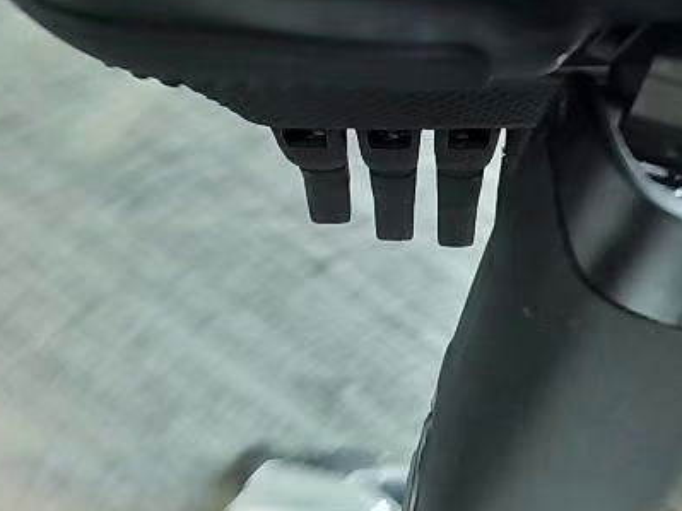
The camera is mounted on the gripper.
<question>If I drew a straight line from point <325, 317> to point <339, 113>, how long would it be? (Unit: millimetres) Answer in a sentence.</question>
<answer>That's roughly 499 mm.</answer>
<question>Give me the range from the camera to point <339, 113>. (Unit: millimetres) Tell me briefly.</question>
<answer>Around 89 mm.</answer>
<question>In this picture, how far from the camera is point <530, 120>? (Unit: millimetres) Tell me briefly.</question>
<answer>80 mm or so.</answer>
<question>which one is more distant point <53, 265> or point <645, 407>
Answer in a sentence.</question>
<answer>Point <53, 265> lies farther out.</answer>
